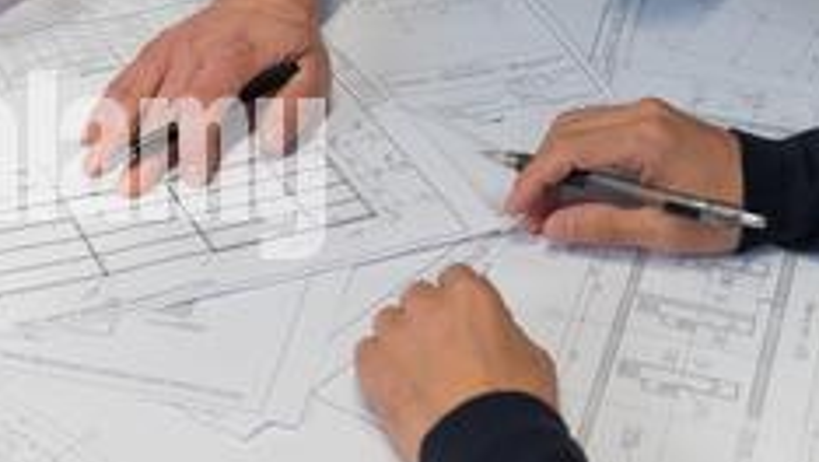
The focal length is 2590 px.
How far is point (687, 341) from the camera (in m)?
1.151
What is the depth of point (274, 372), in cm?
114.7
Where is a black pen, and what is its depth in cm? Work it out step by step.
Location: (645, 194)
Endpoints: (484, 155), (768, 225)
Apparent size = sqrt((768 - 484)^2 + (225 - 155)^2) = 292 px
Actual size: about 13.5 cm
Depth = focal length * actual size / apparent size = 2590 * 13.5 / 292 = 119.7 cm
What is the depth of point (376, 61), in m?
1.359
